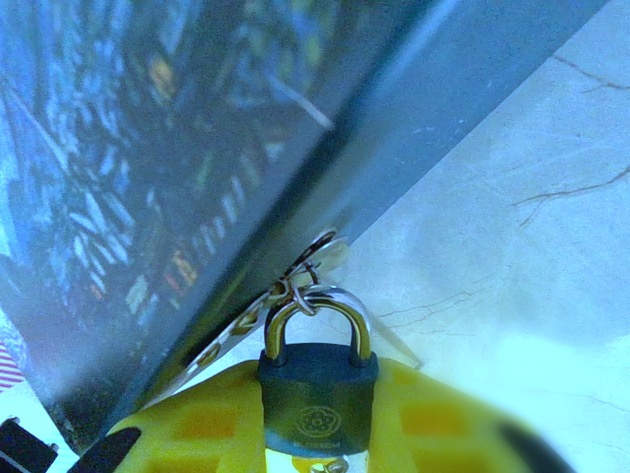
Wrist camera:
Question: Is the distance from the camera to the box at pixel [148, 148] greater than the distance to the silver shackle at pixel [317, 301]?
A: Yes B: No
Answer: B

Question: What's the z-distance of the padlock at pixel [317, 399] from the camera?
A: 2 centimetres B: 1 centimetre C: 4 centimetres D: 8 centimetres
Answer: D

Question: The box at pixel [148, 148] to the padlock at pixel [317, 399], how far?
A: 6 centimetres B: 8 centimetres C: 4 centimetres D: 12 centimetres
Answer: A

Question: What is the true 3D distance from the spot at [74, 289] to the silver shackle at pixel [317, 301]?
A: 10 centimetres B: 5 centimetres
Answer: B

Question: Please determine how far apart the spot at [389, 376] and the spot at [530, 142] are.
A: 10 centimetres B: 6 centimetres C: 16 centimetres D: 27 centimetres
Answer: B

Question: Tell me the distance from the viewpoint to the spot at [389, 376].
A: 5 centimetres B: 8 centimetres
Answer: B

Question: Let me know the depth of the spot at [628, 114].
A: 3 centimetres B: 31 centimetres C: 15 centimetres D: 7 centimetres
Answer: D

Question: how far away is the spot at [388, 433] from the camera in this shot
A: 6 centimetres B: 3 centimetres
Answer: A

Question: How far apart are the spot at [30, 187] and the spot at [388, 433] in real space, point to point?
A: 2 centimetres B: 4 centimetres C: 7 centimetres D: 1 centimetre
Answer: C

